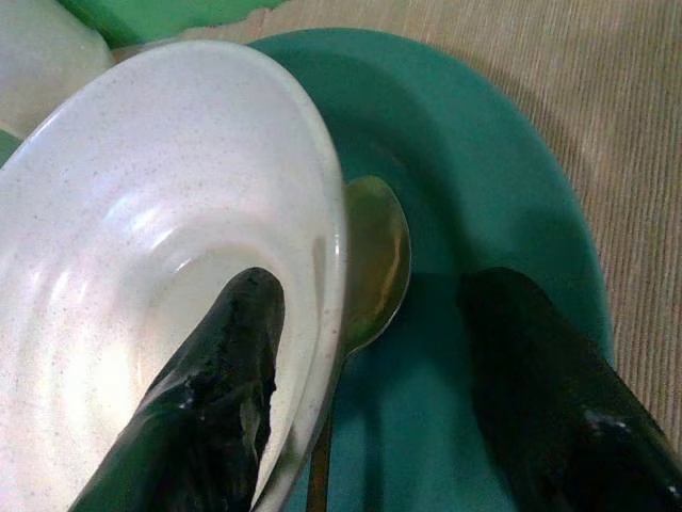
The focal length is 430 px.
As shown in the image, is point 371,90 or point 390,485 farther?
point 371,90

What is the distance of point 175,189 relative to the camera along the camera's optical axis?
0.16m

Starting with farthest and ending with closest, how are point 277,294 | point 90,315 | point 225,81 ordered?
point 90,315 > point 225,81 > point 277,294

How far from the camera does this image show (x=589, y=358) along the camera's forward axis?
6.7 cm

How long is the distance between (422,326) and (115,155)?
0.12m

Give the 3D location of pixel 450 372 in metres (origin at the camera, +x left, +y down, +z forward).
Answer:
(-0.025, 0.028, 0.101)

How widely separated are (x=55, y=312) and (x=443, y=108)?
0.503 feet

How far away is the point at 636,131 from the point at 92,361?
0.20 meters

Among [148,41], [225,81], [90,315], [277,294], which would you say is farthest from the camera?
[148,41]

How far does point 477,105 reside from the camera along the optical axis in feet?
0.40

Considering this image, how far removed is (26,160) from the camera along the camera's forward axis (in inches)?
5.89

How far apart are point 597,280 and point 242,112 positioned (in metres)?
0.10

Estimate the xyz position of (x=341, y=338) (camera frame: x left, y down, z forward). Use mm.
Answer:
(0, 16, 79)

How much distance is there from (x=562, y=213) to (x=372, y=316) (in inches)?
2.11

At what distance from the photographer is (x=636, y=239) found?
0.11 meters

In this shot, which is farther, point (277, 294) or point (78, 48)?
point (78, 48)

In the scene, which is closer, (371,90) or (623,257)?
(623,257)

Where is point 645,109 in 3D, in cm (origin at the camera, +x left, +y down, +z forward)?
(-8.5, -4.0, 12.0)

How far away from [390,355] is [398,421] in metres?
0.02

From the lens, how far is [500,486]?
8.2 cm

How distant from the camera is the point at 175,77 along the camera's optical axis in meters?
0.14

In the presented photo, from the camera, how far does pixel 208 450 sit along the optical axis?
6.2cm

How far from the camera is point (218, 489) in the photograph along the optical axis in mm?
64
